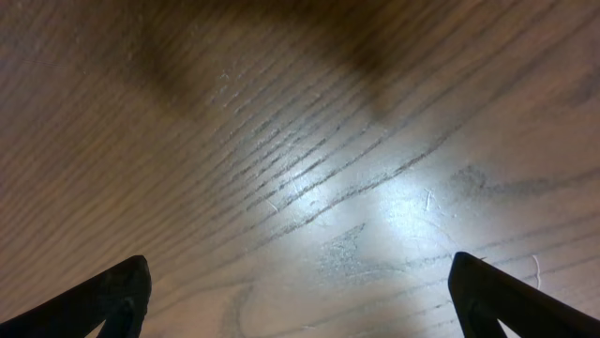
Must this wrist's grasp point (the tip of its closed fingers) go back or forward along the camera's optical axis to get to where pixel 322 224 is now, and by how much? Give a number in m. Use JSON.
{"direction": "forward", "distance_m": 0.059}

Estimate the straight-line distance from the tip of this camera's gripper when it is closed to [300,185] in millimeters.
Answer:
56

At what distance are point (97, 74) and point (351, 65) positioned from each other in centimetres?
10.4

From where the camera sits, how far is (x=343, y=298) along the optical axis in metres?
0.18

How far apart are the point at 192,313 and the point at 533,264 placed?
19.7 centimetres

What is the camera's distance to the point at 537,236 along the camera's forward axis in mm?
148

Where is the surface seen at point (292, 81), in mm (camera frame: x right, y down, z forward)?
(-2, -35, 122)

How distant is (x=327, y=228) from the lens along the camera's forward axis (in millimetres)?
154

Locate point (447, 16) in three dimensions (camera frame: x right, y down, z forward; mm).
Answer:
(54, -54, 108)

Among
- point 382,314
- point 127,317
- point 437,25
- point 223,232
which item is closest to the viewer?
point 127,317

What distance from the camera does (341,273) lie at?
0.550ft

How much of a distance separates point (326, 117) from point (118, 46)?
0.289 feet

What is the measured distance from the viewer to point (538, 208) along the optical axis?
0.14 metres

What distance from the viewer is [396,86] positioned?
0.395ft

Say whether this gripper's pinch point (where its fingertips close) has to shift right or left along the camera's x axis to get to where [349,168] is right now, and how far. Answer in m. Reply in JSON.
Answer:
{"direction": "right", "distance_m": 0.024}

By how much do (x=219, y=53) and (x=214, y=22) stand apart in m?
0.01

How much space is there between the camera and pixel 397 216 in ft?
0.49

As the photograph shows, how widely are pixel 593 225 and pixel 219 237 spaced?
0.18 meters

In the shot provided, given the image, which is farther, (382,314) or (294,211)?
(382,314)

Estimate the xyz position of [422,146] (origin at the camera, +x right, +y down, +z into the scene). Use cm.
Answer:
(5.4, -0.9, 13.1)

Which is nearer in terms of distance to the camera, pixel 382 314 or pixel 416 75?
pixel 416 75

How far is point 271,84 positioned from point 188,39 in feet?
0.12

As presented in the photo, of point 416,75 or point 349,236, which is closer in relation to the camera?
point 416,75

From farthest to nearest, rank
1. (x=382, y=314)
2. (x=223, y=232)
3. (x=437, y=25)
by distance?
(x=382, y=314) > (x=223, y=232) > (x=437, y=25)

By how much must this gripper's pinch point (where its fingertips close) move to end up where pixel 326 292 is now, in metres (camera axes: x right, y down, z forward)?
(0.017, 0.037, 0.080)

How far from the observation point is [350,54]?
0.12 m

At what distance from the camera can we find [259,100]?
127mm
